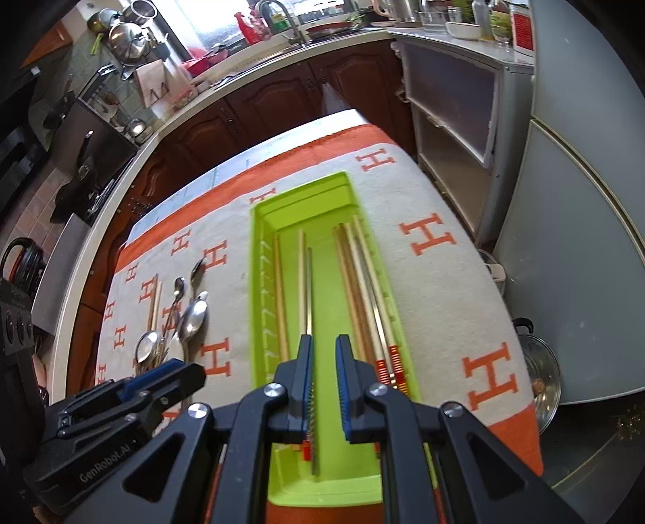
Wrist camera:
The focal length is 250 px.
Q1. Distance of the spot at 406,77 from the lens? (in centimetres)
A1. 72.3 centimetres

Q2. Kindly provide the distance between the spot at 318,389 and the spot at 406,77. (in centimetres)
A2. 110.5 centimetres

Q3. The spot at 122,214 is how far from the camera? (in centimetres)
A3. 58.2 centimetres

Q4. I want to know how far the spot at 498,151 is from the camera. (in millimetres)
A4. 455 millimetres

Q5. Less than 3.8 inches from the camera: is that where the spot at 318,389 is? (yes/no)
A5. No

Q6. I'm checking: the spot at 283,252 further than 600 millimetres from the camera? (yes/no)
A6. No

